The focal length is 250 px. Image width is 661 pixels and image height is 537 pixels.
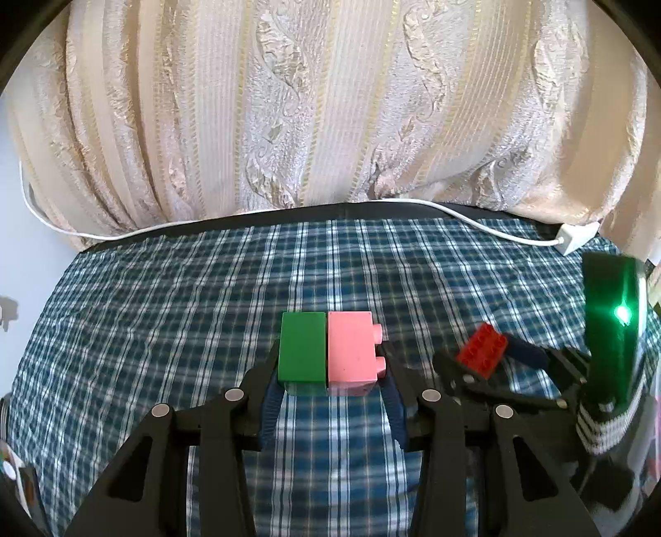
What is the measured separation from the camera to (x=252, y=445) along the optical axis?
0.207 ft

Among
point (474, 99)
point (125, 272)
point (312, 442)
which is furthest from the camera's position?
point (125, 272)

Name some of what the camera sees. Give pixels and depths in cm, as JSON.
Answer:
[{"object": "checked cloth", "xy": [165, 314], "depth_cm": 23.6}, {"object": "green brick", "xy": [301, 348], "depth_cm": 9.8}, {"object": "pink brick", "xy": [352, 350], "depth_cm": 9.9}]

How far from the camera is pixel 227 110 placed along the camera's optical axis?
0.770 ft

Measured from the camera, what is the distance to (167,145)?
267 millimetres

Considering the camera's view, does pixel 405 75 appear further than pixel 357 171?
No

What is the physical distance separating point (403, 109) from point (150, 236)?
1.399 feet

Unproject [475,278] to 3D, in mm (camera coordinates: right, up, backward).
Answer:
(162, 2, -254)

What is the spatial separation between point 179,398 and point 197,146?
0.29 metres

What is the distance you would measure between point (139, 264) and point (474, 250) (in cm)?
46.8

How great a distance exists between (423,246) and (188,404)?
0.30 meters

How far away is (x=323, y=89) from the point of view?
0.24 metres

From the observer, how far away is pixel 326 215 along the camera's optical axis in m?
0.35

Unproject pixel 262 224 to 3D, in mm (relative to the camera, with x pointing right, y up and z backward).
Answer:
(-97, 77, -342)

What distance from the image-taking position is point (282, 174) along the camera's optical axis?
0.33 metres

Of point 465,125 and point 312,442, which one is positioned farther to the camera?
point 465,125

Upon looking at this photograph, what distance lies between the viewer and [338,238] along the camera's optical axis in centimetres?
31.0

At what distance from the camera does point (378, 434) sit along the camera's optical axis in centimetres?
15.2
